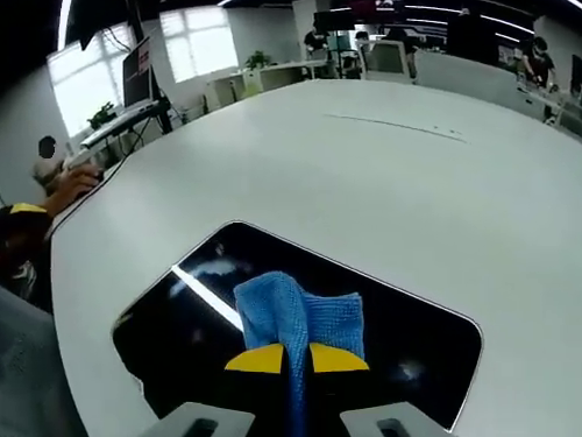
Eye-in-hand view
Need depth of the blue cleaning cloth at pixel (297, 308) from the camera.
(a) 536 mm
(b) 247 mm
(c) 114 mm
c
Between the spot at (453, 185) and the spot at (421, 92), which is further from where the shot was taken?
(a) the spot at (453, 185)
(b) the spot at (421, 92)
b
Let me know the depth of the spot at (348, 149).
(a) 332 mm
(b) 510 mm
a
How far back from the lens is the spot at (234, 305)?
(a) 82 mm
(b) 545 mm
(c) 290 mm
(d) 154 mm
d
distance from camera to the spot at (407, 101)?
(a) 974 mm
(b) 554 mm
b
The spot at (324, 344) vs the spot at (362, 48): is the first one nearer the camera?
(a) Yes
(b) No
a
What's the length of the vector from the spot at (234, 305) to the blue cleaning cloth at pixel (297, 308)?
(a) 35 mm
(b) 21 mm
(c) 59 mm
c
